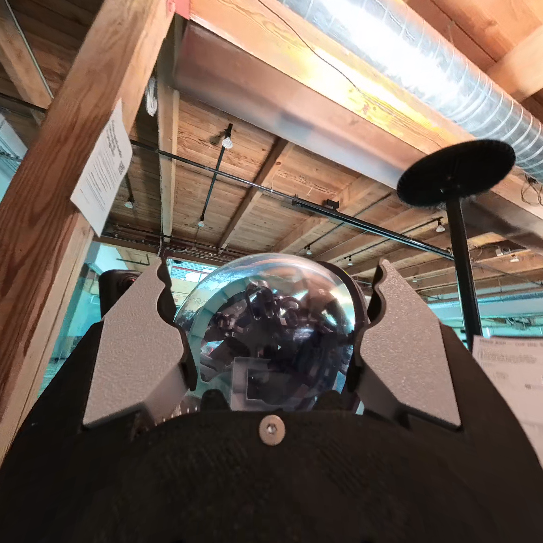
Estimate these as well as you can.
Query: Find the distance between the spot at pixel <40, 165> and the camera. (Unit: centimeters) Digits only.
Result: 69.2
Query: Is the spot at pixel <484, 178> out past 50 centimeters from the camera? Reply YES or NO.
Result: YES
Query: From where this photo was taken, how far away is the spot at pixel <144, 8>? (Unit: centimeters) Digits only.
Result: 97.8
